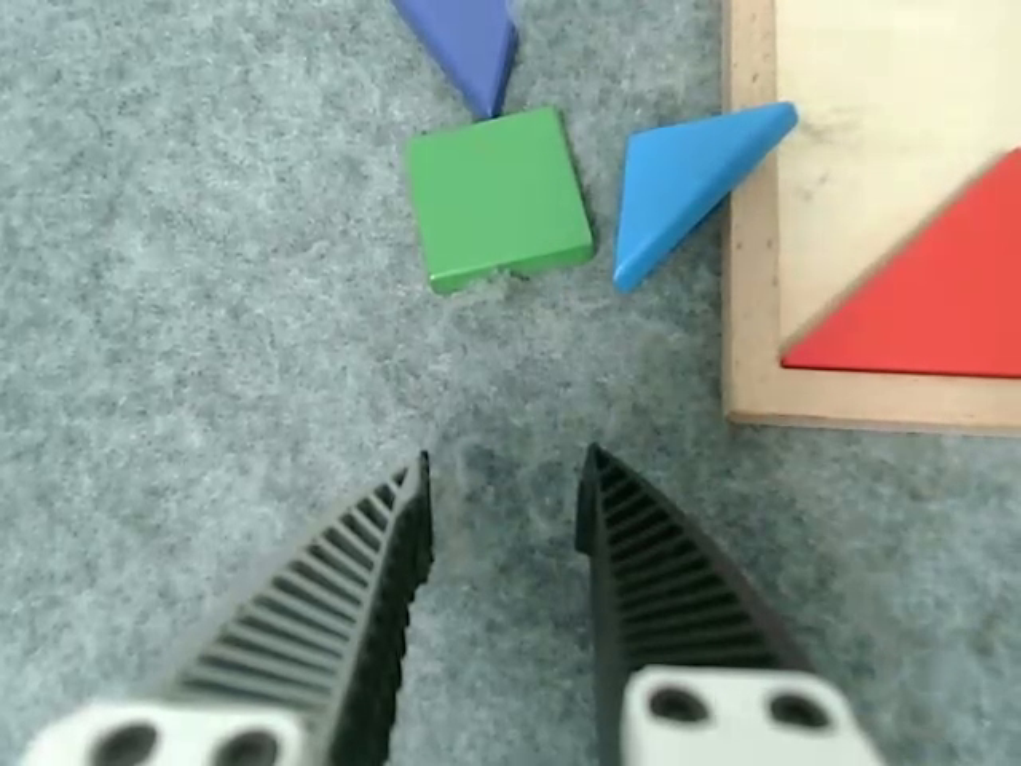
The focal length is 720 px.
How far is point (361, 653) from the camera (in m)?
0.086
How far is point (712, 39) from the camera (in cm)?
16.8
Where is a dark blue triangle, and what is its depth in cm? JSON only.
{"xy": [463, 42], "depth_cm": 16.4}
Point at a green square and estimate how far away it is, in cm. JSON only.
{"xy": [496, 195], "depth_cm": 15.4}
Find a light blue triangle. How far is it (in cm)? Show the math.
Pixel: (691, 185)
Edges: (642, 131), (715, 207)
Size in pixels = √((715 − 642)² + (207 − 131)²) = 105 px
Actual size ≈ 2.3 cm
Depth = focal length × actual size ÷ size in pixels = 720 × 2.3 ÷ 105 = 15.8 cm
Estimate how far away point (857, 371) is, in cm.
14.2
